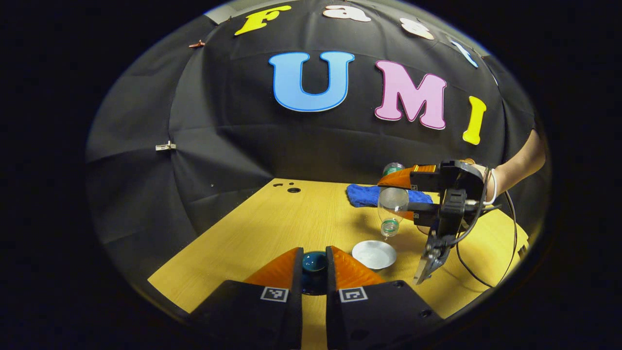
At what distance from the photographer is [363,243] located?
264 millimetres

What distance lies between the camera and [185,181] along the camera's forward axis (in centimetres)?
53.3

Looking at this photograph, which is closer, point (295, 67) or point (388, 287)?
point (388, 287)

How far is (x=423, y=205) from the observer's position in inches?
9.29

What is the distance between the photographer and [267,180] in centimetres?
75.8

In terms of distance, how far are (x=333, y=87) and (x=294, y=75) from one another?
0.165 m

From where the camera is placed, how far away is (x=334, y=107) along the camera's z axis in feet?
1.758

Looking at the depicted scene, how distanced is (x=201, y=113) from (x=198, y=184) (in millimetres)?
371

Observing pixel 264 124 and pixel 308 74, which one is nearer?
pixel 308 74

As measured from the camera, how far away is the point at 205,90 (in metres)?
0.473

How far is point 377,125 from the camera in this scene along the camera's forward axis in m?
0.546

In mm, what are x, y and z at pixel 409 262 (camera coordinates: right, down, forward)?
(207, 193, 233)

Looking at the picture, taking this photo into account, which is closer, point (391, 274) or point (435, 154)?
point (391, 274)

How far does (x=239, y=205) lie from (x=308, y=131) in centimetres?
41.3

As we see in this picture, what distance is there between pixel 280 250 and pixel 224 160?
0.559 meters

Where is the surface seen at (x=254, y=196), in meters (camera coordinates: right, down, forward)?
(-0.215, 0.070, 0.566)

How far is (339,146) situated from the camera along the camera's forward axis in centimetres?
61.7
